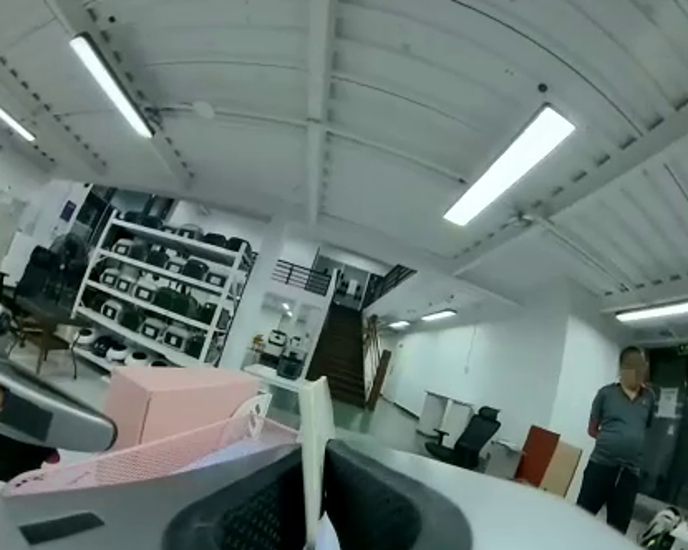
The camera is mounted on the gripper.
Along the viewing direction, how far away is the surface at (508, 403) in feet?
8.8
Ranking the surface at (264, 249) and the surface at (171, 106) by distance from the camera, which comes out farther?
surface at (264, 249)
Is the surface at (529, 380) set back farther from the camera than the surface at (242, 414)?
yes
How far away from the viewer does the surface at (458, 272) sit in feet?
10.4
